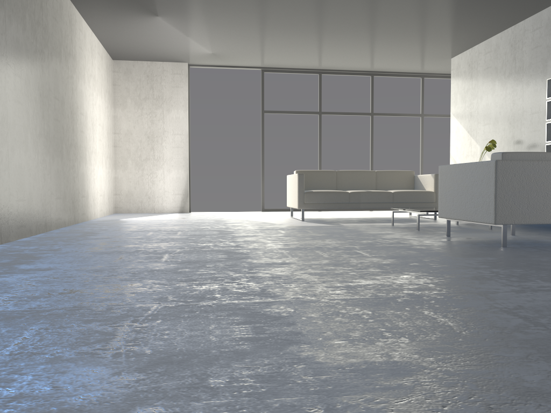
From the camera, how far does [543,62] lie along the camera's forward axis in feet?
18.4

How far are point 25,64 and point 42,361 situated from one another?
11.8ft

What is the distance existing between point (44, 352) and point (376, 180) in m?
5.85

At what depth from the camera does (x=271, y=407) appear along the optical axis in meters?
0.87

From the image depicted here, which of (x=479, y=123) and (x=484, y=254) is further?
(x=479, y=123)

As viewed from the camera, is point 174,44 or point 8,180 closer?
point 8,180

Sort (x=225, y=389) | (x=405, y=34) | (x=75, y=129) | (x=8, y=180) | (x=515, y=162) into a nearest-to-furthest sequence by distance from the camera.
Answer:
(x=225, y=389), (x=515, y=162), (x=8, y=180), (x=75, y=129), (x=405, y=34)

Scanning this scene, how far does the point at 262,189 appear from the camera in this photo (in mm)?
8358

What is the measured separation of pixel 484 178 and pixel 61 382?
3.08 metres

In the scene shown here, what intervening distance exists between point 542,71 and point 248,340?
18.9ft

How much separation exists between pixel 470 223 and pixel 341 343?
4645mm

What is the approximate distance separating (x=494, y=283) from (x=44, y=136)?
4011mm

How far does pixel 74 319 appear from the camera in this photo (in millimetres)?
1471

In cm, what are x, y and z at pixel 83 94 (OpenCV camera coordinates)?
(-236, -138, 586)

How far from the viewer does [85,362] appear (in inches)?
43.5

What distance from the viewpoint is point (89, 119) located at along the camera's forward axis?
6.13m

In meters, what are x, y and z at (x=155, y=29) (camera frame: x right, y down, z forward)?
(-1.58, -2.33, 6.27)

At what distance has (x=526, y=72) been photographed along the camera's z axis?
233 inches

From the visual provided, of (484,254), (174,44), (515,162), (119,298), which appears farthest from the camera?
(174,44)

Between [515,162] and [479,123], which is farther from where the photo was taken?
[479,123]

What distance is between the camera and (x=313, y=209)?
8503 mm

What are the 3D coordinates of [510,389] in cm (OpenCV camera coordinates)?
(47, 36, 95)

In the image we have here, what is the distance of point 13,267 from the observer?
2.44m
